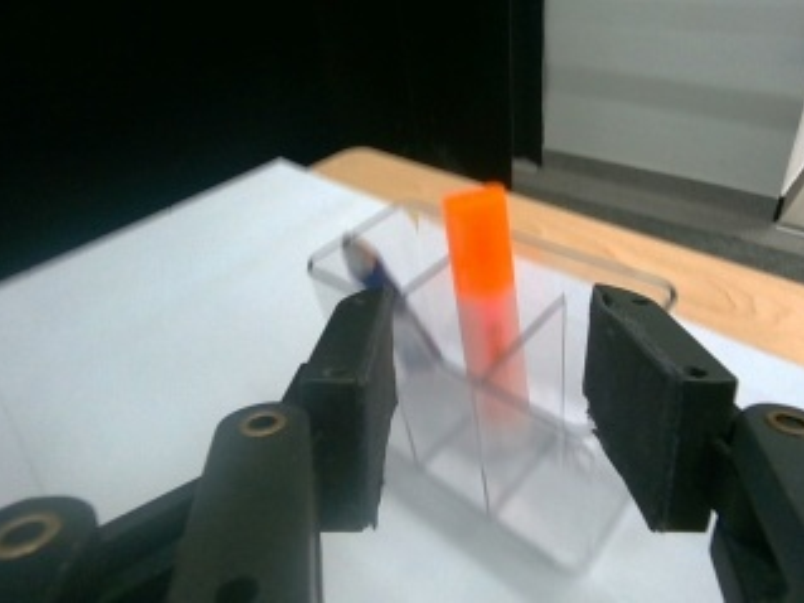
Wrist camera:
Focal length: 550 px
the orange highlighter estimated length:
9 centimeters
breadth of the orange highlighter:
2 centimeters
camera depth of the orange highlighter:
20 centimeters
